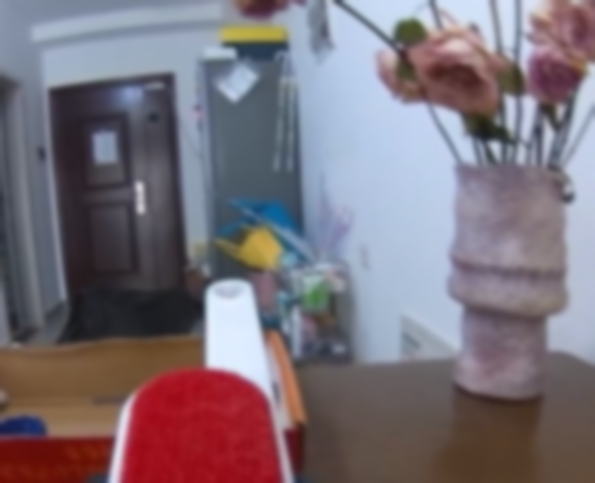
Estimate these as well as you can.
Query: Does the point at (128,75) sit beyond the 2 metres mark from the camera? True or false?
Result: True.
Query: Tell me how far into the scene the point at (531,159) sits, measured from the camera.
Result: Roughly 0.47 metres.
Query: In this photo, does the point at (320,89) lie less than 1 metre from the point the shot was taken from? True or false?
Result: False.
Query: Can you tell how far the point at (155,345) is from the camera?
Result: About 0.49 metres from the camera.
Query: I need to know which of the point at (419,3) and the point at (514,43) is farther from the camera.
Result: I think the point at (419,3).
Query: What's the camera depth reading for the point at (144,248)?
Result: It's 4.61 metres away.
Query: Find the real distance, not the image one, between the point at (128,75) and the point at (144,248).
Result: Looks like 1.63 metres.
